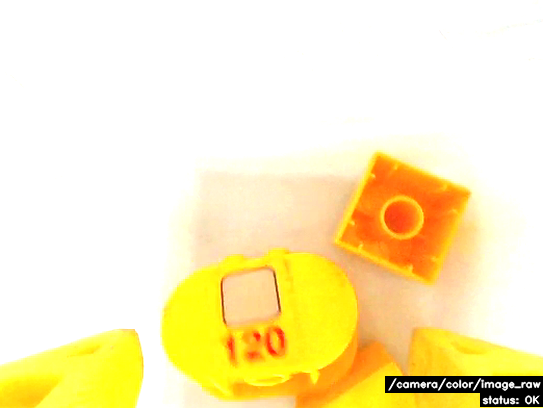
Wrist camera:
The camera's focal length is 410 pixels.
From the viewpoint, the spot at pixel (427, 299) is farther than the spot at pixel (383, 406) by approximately 3.4 cm.
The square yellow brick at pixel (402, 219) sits 13.2 cm from the camera.
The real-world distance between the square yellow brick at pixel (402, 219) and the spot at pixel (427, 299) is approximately 4.8 cm.
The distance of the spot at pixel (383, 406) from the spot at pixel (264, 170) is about 9.5 cm.
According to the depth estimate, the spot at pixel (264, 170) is 16.8 cm from the camera.
